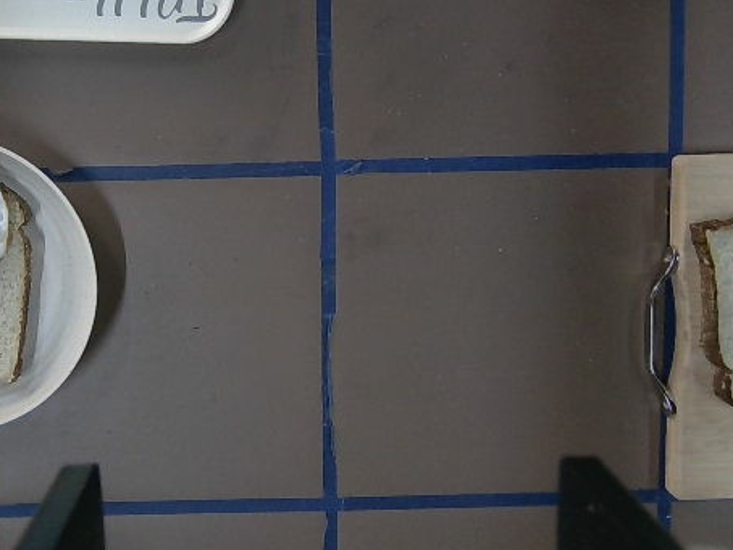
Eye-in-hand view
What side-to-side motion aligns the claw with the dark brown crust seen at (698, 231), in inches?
Right 10.6 inches
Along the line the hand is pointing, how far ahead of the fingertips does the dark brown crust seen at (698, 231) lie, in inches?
Approx. 13.2 inches
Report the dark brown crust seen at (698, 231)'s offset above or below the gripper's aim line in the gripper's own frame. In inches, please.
Up 0.2 inches
